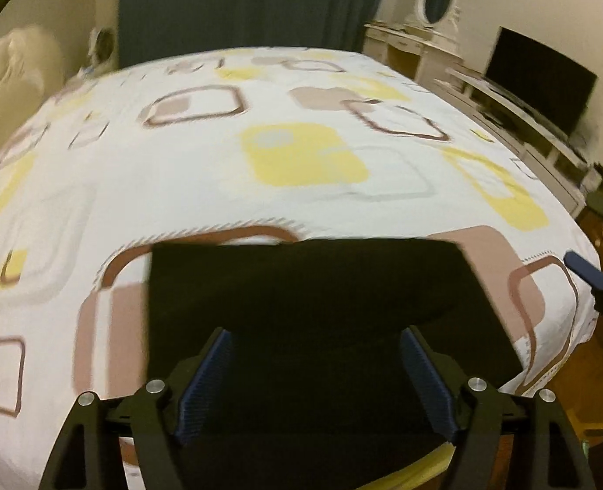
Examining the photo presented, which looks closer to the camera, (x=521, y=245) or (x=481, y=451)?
(x=481, y=451)

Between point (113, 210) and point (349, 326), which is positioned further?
point (113, 210)

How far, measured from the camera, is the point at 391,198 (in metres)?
0.353

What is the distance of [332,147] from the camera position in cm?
42.9

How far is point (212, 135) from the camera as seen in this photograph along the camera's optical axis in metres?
0.430

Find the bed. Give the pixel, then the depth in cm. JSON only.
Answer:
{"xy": [270, 187], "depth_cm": 34.3}

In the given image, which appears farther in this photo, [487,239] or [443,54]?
[443,54]

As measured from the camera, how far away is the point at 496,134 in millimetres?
1259

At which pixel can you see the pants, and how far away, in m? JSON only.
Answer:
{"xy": [314, 309], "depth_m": 0.191}

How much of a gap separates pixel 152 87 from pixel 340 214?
803 millimetres

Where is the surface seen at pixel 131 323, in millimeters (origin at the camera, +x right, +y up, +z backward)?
(-158, -69, -204)

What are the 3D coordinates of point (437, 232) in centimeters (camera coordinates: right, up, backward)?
(17.7, 1.8, -31.9)

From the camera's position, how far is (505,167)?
512 mm

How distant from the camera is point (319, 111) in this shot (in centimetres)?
53.6

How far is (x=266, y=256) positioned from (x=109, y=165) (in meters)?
0.372

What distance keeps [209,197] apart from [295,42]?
2845 mm

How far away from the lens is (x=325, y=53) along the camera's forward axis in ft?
3.911

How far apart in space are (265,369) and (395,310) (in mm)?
109

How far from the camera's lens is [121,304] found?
21.4 centimetres
